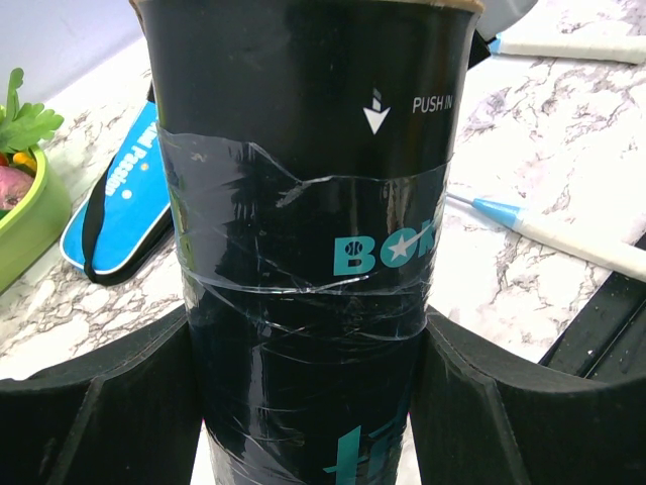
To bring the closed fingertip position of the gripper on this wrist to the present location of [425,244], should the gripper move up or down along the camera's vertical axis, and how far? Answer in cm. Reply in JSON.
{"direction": "up", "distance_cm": 1.9}

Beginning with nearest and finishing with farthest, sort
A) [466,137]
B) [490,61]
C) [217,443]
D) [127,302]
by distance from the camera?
[217,443] < [127,302] < [466,137] < [490,61]

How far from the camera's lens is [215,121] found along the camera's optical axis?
0.066 meters

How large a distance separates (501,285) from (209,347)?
34.1 centimetres

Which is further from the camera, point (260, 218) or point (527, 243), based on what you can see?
point (527, 243)

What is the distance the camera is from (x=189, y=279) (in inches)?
3.51

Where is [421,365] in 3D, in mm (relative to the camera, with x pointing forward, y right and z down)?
(107, 26, 32)

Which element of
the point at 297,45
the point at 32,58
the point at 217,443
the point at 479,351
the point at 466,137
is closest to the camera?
the point at 297,45

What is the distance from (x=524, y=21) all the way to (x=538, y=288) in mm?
376

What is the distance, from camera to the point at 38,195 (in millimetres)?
411

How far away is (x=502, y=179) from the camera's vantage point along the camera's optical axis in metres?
0.422

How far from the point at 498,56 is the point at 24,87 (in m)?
0.661

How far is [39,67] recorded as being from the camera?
567mm

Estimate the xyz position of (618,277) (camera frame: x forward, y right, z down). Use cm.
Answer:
(36.2, 27.1, 2.8)

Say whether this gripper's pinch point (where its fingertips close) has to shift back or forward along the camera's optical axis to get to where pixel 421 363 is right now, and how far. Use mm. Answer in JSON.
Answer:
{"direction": "back", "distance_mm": 42}

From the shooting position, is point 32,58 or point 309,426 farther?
point 32,58

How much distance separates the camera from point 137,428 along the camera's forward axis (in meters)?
0.080

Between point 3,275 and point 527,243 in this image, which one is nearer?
point 527,243

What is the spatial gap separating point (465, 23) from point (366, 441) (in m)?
0.092

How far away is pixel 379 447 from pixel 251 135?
0.273 feet

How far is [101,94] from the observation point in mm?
579

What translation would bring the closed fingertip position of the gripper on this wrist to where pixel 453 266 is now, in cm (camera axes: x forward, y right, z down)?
(23.9, 13.2, 0.0)

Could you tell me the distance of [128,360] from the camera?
8.2cm

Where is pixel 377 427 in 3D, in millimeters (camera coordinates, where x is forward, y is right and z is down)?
(97, 13, 45)

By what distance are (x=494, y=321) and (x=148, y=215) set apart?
0.374 metres

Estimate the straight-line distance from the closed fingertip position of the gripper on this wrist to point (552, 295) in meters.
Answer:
0.305

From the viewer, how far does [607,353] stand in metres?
0.338
